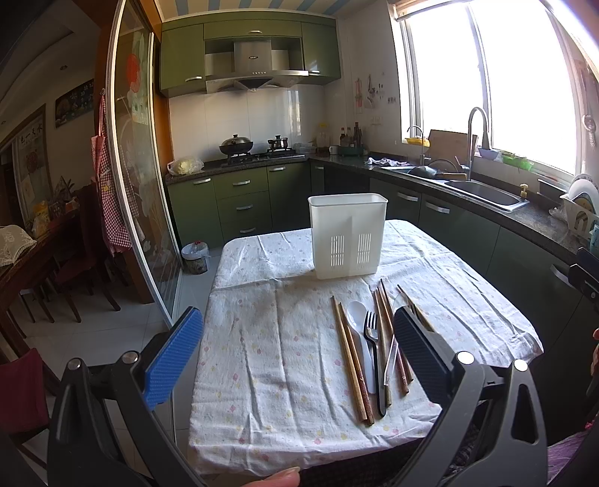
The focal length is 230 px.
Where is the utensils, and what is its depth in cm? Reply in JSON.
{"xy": [368, 345], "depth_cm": 30.2}
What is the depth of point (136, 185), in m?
1.04
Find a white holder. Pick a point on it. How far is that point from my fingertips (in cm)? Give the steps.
Where the fingertips would meet: pixel (297, 305), depth ≈ 13.1 cm
White holder: pixel (348, 236), depth ≈ 41.7 cm
Ahead = object depth - fingertip depth = 41.7 - 13.1 = 28.6 cm
Right of the fingertips ≈ 9.4 cm
Down from the fingertips ≈ -5.1 cm
Distance = √(ahead² + right² + down²) = √(28.6² + 9.4² + (-5.1)²) = 30.5 cm
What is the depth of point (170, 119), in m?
1.83
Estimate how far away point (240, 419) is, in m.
0.21
